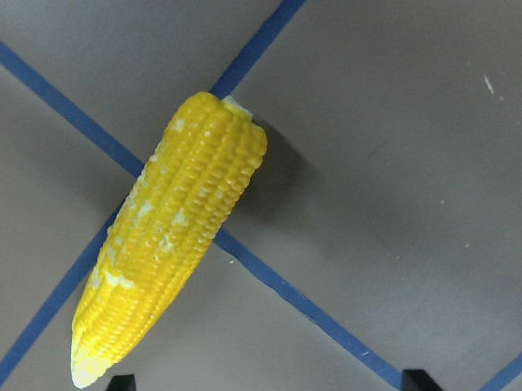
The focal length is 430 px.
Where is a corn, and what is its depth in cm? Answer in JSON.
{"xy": [168, 235], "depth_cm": 20.6}
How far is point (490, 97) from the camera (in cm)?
22.7
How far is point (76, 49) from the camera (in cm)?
23.8
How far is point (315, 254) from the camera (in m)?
0.255
